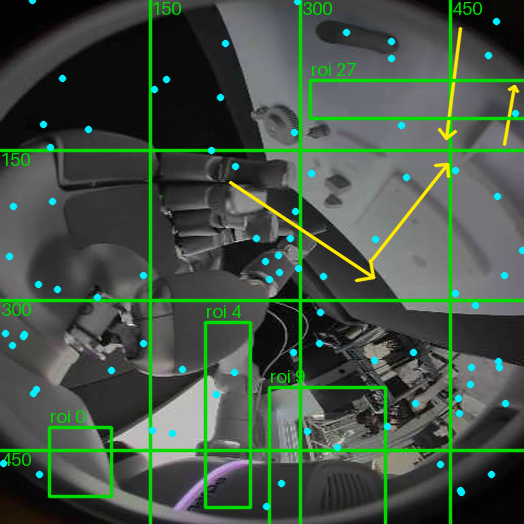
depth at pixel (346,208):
20.3cm
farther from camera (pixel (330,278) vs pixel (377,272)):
pixel (330,278)
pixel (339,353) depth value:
98.0cm
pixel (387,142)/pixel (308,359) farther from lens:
pixel (308,359)
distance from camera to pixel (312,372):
89.4cm
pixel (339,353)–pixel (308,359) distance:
21.3cm
